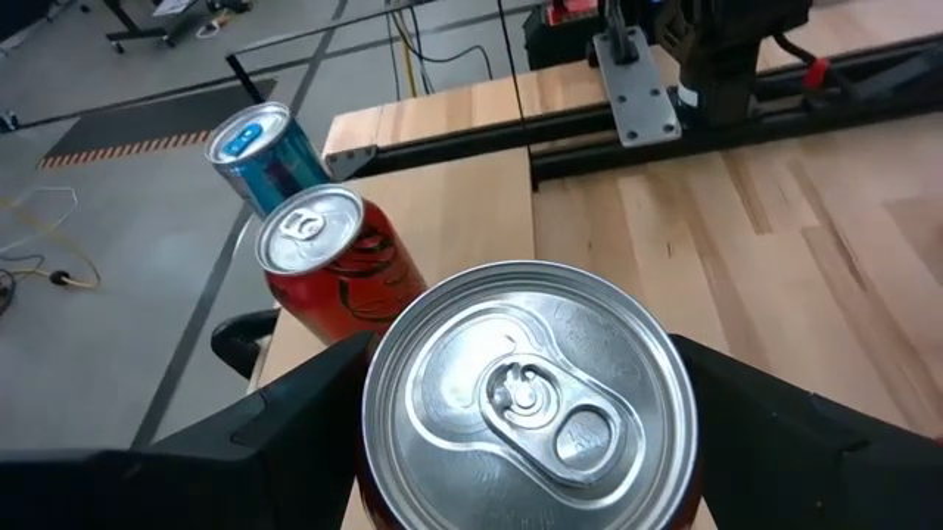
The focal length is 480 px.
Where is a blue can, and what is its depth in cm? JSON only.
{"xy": [263, 156], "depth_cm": 25.5}
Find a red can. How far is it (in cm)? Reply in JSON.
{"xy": [342, 274], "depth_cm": 20.9}
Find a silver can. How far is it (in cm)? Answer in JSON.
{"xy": [532, 414], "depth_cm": 7.7}
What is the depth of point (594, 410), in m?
0.08
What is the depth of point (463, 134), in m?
0.48
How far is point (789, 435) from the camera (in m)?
0.07
